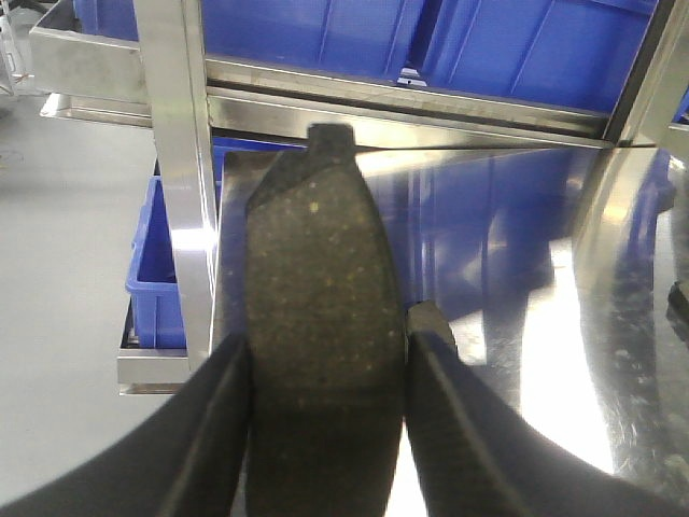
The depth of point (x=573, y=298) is 47.9 centimeters.
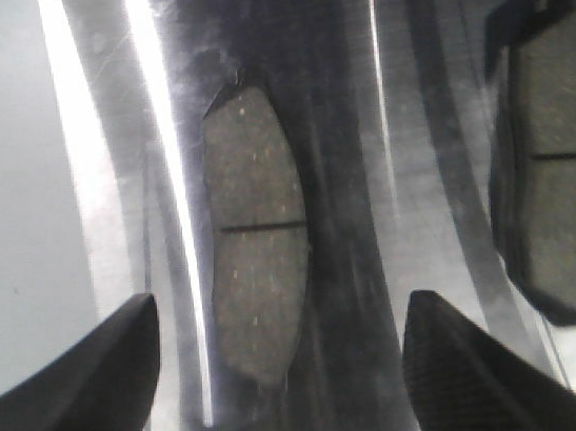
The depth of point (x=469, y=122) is 18.6 centimeters.
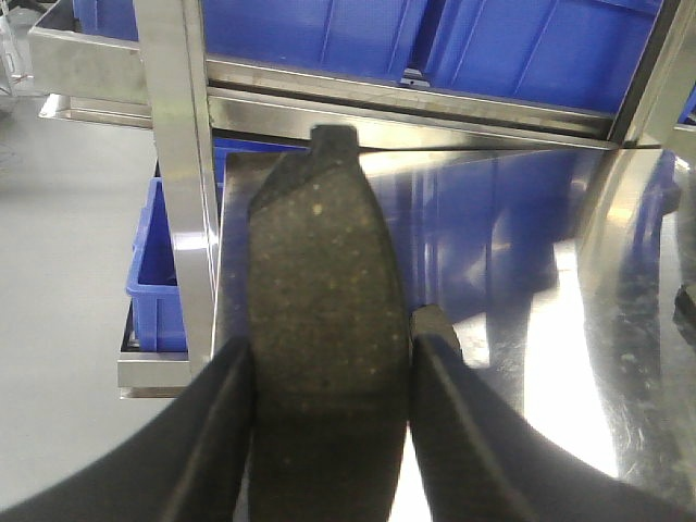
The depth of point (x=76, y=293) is 159.7 centimeters.
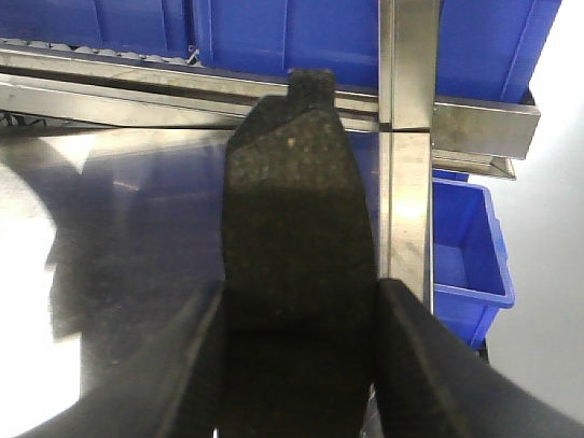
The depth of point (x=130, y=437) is 6.7 centimeters.
